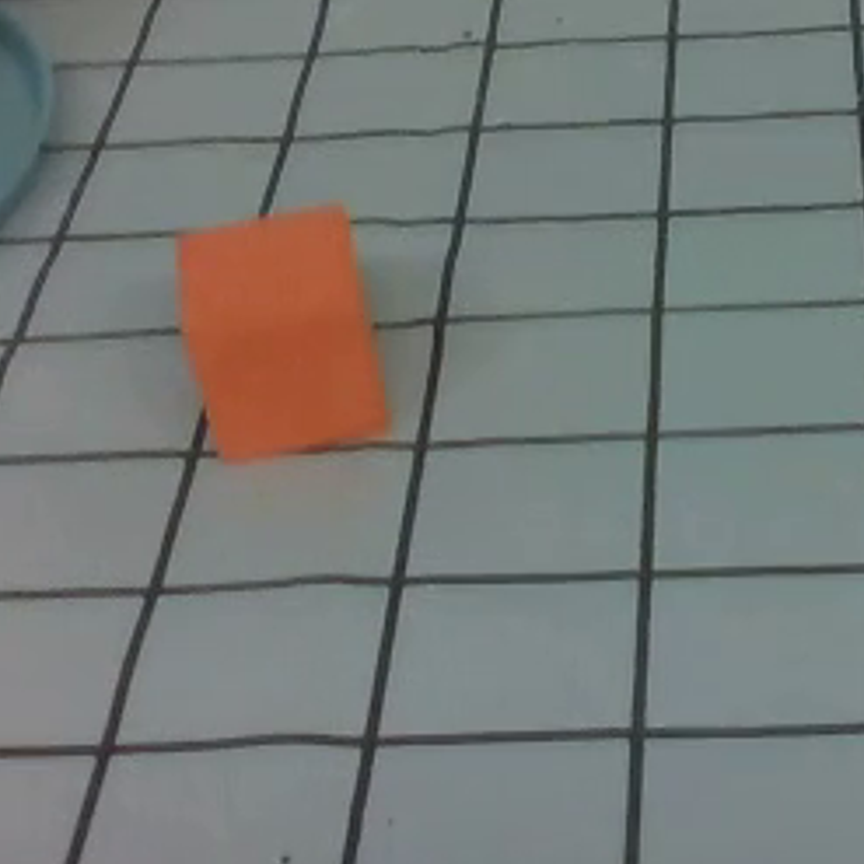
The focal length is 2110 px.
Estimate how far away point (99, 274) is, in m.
0.493
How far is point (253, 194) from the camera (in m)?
0.513
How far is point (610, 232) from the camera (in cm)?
49.2
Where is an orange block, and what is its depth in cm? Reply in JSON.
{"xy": [281, 344], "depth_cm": 42.3}
